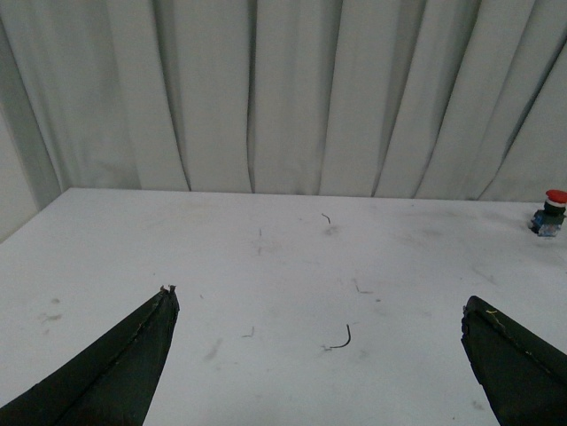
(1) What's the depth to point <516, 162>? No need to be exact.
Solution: 648 millimetres.
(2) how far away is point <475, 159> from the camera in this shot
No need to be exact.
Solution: 644 millimetres.
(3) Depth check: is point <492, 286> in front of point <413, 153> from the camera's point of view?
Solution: Yes.
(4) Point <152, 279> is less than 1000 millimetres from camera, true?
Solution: Yes.
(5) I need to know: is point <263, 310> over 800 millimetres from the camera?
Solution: No.
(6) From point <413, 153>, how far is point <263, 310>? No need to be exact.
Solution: 398 millimetres.
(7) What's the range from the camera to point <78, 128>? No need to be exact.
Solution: 626 millimetres.
